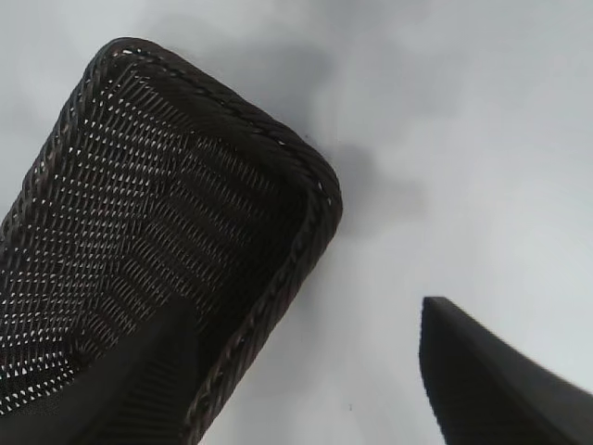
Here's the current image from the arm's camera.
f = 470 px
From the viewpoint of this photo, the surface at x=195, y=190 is 37.4 cm away.
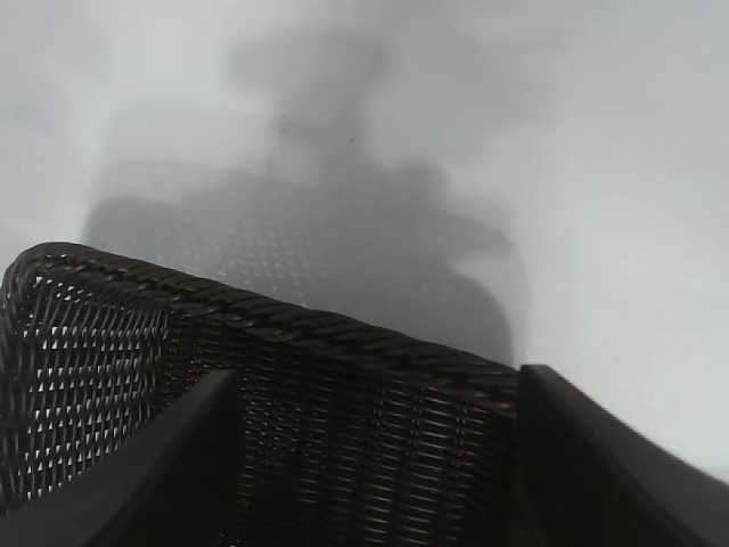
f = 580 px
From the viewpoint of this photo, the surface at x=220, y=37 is 39.9 cm away.
